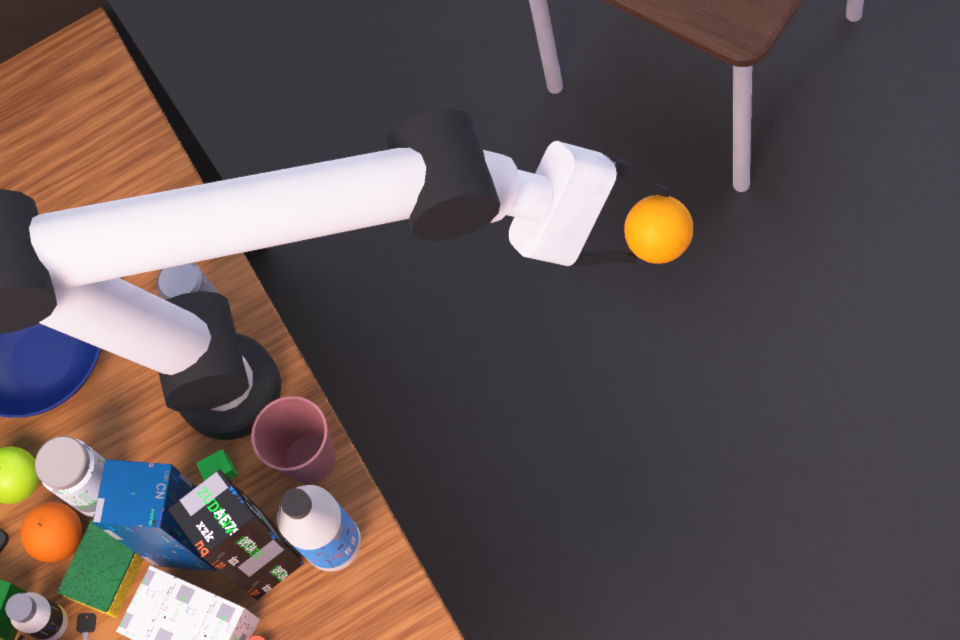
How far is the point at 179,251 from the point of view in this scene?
1.608 metres

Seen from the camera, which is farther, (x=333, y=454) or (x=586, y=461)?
(x=586, y=461)

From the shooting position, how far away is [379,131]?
3.028 m

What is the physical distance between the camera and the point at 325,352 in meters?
2.890

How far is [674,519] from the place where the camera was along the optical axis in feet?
8.872

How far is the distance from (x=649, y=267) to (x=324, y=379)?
1.904 ft

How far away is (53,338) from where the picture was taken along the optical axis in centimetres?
204.8

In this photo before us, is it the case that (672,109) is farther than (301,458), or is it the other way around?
(672,109)

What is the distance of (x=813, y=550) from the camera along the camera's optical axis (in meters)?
2.656

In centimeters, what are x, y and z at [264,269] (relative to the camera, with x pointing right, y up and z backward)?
(-37.6, 8.8, -296.2)

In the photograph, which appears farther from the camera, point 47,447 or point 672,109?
point 672,109

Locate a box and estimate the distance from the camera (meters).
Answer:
[146,512], 1.738 meters

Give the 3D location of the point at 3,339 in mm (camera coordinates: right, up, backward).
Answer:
(-575, -24, -2051)

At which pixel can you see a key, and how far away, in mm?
(86,624), 1915 mm

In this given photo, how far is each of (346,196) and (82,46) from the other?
69.5cm

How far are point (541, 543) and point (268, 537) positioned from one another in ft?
3.293

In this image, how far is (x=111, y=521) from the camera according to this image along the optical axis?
68.50 inches

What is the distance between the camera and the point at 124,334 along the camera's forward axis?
5.589 ft

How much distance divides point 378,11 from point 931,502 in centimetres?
131.6
